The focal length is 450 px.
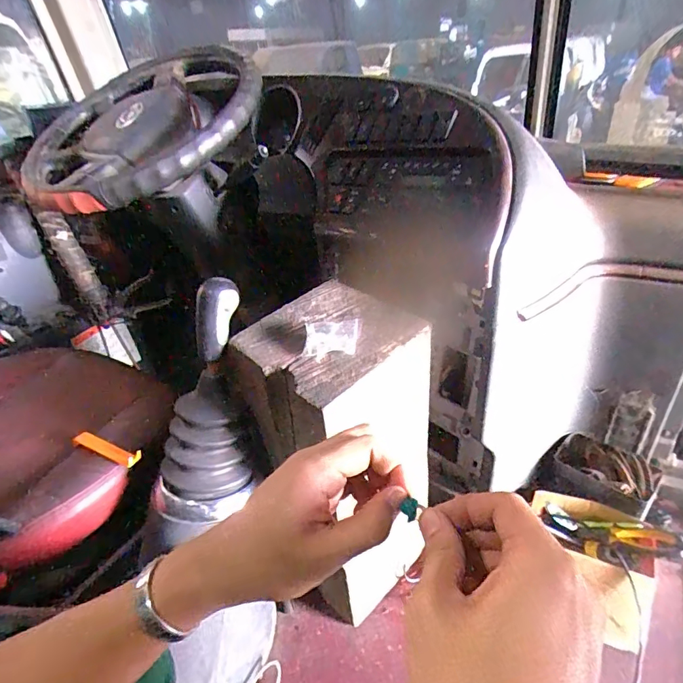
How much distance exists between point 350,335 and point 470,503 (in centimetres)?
32.8

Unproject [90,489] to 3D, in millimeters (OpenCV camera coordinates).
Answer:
(-345, 204, 623)

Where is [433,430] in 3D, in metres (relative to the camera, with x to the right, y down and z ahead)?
(0.170, 0.166, 0.840)

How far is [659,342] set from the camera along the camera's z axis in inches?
30.62

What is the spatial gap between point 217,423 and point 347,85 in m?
0.664

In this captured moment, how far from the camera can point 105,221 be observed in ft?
3.672

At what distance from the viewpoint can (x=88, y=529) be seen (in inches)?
25.19

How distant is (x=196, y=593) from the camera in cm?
26.7

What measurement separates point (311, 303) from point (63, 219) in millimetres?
844

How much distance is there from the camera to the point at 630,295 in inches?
29.88

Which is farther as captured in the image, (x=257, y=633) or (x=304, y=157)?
(x=304, y=157)

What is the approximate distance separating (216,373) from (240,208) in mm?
529

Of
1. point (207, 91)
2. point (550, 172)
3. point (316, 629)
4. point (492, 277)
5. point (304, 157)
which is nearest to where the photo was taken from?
point (492, 277)

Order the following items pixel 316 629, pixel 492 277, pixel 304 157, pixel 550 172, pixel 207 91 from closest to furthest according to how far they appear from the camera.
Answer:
1. pixel 492 277
2. pixel 550 172
3. pixel 316 629
4. pixel 304 157
5. pixel 207 91

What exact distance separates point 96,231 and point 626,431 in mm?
1286

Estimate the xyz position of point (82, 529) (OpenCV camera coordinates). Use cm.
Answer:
(-36.2, 26.3, 63.4)

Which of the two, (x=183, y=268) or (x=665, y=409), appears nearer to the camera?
(x=665, y=409)

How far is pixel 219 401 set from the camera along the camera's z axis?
2.011 ft

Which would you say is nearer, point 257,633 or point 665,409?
point 257,633

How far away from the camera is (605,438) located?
901 mm

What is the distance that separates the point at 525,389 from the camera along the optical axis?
0.778 m

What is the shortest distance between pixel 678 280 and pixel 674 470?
16.49 inches

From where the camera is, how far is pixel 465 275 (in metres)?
0.626
